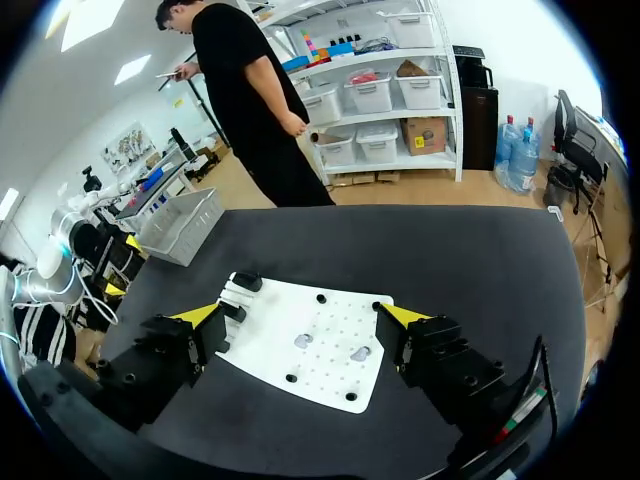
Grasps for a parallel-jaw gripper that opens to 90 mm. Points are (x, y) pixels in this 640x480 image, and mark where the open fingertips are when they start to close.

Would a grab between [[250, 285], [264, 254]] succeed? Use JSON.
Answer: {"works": false, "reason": "finger_hits_object"}

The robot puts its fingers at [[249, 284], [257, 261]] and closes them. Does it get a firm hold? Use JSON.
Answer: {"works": false, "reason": "finger_hits_object"}

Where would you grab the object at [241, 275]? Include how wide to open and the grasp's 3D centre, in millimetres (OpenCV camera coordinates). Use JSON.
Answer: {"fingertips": [[238, 295], [267, 272]], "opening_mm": 67, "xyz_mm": [-94, 88, 350]}

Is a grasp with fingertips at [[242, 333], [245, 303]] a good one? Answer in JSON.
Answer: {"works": true}

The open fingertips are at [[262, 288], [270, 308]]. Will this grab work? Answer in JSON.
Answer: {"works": false, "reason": "misses"}

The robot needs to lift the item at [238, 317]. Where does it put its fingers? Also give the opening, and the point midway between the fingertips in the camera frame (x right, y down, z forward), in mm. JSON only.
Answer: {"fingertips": [[236, 333], [255, 303]], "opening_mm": 59, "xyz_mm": [-96, 134, 304]}

